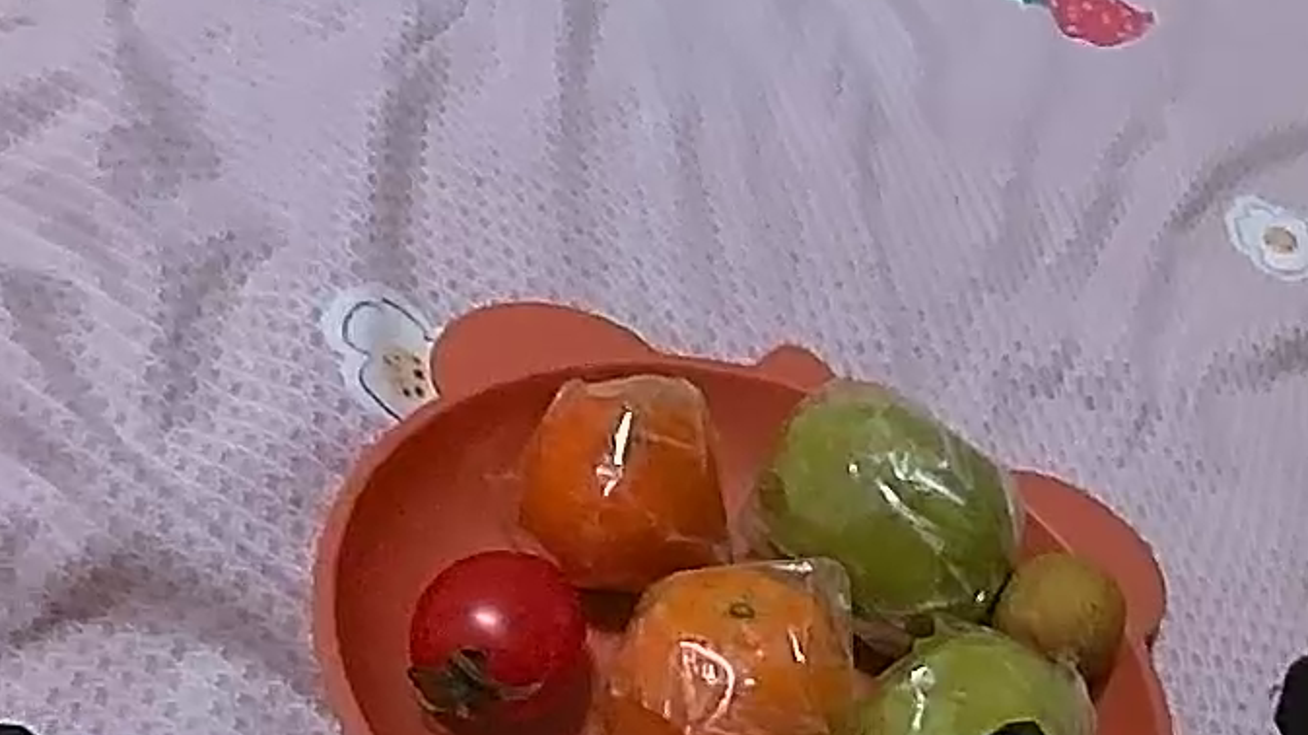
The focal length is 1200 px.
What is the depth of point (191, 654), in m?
0.200
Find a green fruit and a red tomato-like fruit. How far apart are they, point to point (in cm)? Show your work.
Green fruit: at (966, 681), depth ≈ 17.7 cm
Red tomato-like fruit: at (502, 621), depth ≈ 19.1 cm
Difference in the image plane ≈ 7.4 cm
Depth difference = 19.1 − 17.7 = 1.4 cm
Straight-line distance = √(difference in the image plane² + depth difference²) = √(7.4² + 1.4²) = 7.5 cm
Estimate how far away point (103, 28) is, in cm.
28.5
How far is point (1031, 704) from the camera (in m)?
0.175
